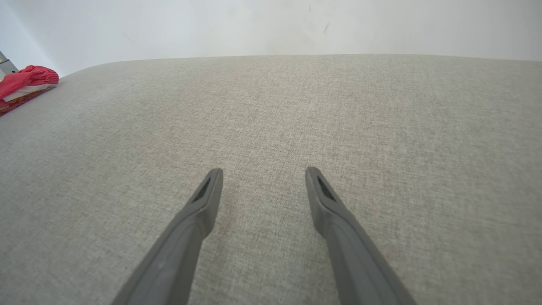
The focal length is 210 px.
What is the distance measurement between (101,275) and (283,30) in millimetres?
496

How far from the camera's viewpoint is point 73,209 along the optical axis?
4.89 inches

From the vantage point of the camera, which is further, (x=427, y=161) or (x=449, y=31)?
(x=449, y=31)

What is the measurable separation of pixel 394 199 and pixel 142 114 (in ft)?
0.685

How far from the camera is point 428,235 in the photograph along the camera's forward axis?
0.281ft

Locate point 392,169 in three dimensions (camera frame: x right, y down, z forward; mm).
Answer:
(64, 1, 110)

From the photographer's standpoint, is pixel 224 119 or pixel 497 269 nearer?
pixel 497 269

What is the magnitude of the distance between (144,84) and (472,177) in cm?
32.4

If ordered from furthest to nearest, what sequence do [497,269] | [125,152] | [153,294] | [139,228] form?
[125,152] > [139,228] > [497,269] > [153,294]

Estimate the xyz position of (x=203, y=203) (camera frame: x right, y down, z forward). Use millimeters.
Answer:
(-28, 14, 84)

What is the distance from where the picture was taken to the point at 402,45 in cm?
37.9

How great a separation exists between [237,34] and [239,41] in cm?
1.5

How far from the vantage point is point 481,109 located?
0.137 m

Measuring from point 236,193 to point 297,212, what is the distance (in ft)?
0.114

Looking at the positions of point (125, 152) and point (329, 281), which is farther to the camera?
point (125, 152)

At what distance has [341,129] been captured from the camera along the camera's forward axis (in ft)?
0.449

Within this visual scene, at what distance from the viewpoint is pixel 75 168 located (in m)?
0.149

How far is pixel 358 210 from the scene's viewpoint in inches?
3.82

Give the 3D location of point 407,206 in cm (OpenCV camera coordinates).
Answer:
(6.3, 1.8, 9.5)

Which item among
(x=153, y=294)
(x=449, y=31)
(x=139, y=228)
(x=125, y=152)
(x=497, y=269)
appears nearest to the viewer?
(x=153, y=294)

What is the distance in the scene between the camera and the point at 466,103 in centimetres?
14.2

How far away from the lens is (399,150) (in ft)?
0.387

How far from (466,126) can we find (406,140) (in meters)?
0.042
